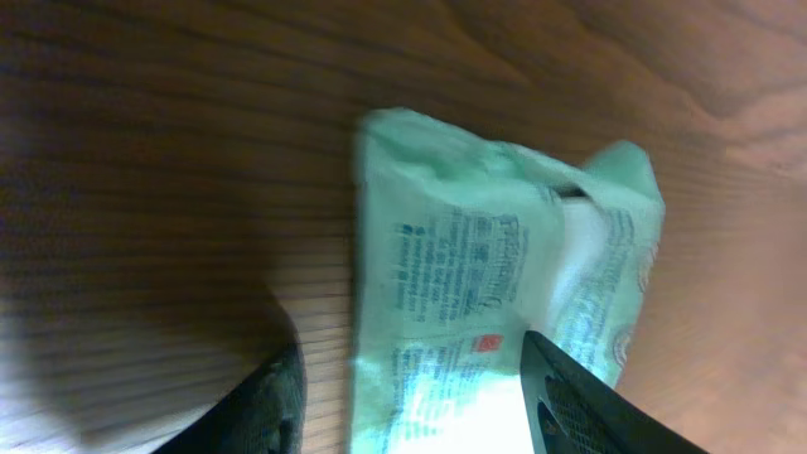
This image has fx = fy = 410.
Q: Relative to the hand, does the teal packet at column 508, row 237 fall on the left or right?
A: Right
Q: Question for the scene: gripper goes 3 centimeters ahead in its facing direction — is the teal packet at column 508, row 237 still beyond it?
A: No
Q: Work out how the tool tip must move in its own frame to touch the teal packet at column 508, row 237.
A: Right 2.5 centimeters, up 2.9 centimeters, forward 1.3 centimeters
